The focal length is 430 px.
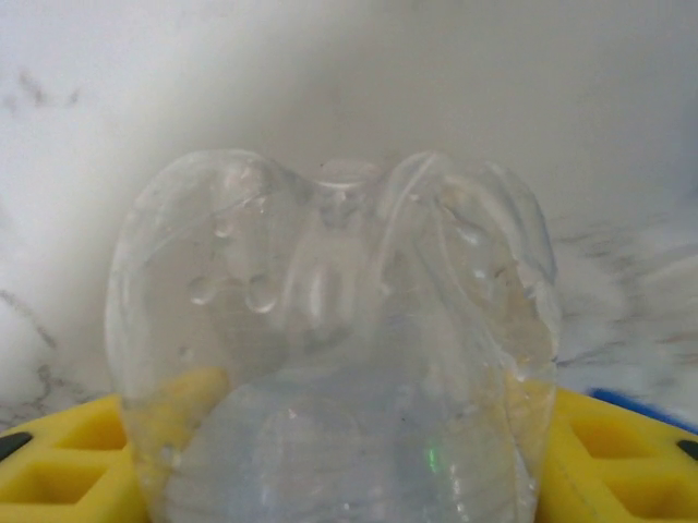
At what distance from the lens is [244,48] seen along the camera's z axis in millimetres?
102

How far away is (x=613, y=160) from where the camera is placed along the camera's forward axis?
130mm

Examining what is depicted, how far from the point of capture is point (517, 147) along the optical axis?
0.122 m

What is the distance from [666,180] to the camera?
5.32 inches

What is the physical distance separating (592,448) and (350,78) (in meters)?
0.095

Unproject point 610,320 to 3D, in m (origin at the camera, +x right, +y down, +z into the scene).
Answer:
(0.085, 0.020, 0.136)

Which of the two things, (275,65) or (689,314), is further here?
(689,314)

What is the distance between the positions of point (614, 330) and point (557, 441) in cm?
9.2

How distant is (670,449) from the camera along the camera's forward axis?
0.201ft

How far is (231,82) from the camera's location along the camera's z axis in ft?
0.334

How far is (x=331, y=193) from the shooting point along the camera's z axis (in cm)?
11.0

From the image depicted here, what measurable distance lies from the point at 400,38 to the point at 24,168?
0.095m

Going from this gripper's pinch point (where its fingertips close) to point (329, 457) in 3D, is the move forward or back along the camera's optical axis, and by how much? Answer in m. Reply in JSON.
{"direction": "back", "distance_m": 0.038}

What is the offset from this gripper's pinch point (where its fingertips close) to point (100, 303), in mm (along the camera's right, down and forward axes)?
(-60, -19, 6)

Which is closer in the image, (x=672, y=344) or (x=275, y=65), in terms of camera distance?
(x=275, y=65)

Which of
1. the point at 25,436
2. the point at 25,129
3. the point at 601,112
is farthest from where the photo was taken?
the point at 601,112

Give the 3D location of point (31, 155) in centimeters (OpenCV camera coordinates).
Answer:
(-7.0, -2.3, 9.4)

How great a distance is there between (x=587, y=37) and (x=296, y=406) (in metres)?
0.131

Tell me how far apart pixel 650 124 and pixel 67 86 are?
0.161 metres

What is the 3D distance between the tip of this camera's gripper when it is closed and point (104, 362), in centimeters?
6.0

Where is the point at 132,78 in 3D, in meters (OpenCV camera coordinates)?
(-0.049, -0.041, 0.097)

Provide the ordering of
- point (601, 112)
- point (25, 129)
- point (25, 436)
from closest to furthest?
point (25, 436) → point (25, 129) → point (601, 112)

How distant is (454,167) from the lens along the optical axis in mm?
117

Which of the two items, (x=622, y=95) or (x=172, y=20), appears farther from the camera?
(x=622, y=95)

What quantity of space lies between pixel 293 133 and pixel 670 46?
119 millimetres

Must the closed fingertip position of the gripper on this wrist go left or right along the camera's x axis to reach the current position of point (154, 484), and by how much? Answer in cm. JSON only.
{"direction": "left", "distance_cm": 2.7}

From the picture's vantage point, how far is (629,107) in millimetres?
129
